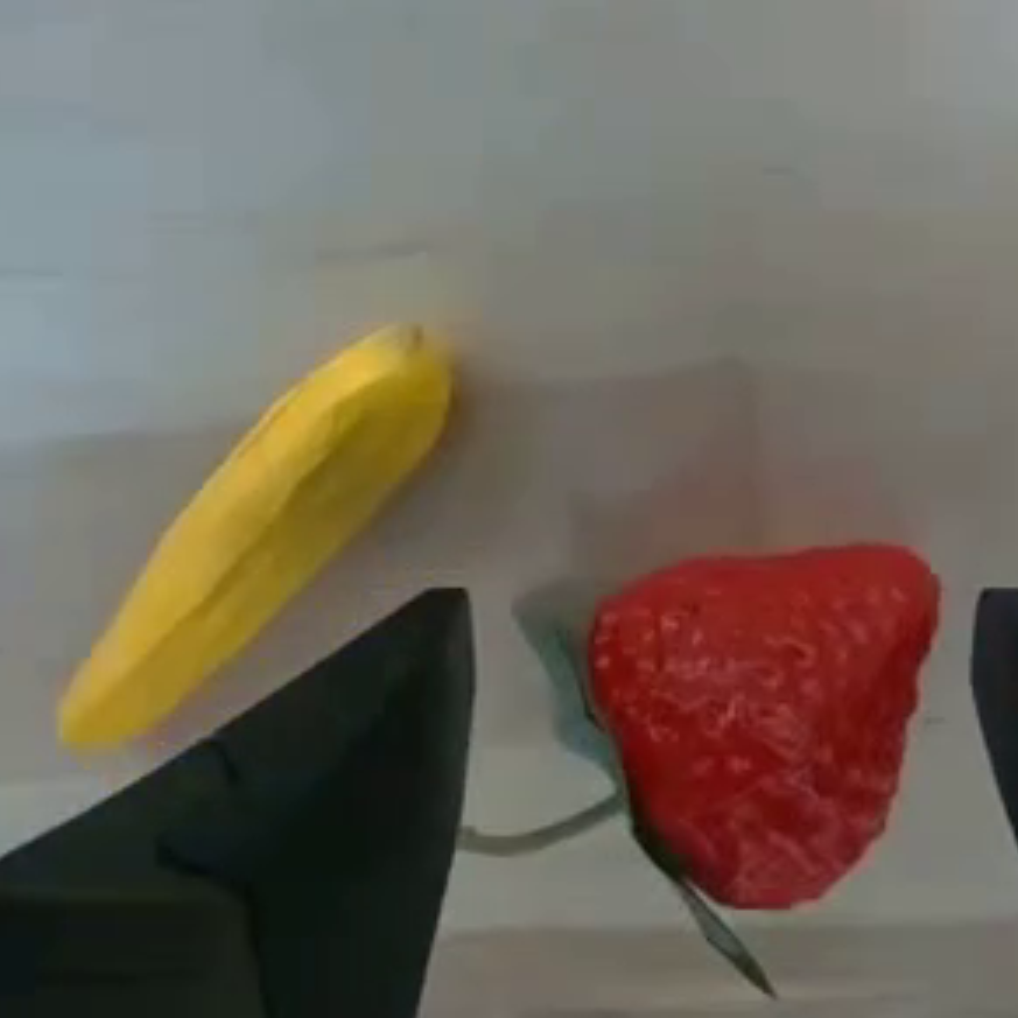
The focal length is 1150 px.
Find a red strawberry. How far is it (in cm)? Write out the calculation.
Location: (764, 715)
Opposite edges: (631, 823), (940, 611)
Apparent span = sqrt((940 - 631)^2 + (823 - 611)^2) = 375 px
Physical span: about 3.5 cm
Distance = focal length * physical span / apparent span = 1150 * 3.5 / 375 = 10.7 cm
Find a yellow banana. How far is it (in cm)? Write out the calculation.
Location: (260, 533)
Opposite edges: (196, 490), (302, 586)
Apparent span = sqrt((302 - 196)^2 + (586 - 490)^2) = 143 px
Physical span: about 1.4 cm
Distance = focal length * physical span / apparent span = 1150 * 1.4 / 143 = 11.3 cm
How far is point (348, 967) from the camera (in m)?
0.068
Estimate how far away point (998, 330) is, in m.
0.107
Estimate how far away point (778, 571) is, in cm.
10.9
